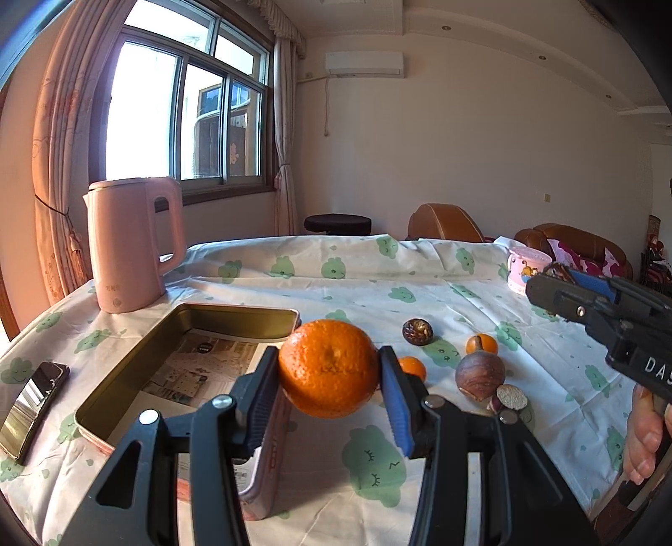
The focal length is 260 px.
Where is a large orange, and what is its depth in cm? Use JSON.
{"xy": [328, 370], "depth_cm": 9.7}
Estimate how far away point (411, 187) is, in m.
2.318
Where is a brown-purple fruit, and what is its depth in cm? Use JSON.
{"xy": [480, 376], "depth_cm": 18.1}
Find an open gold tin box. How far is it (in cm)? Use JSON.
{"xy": [139, 370], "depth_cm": 18.9}
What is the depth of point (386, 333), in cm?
30.6
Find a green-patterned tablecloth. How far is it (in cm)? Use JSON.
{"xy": [378, 462], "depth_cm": 14.9}
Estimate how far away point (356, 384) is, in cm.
9.6
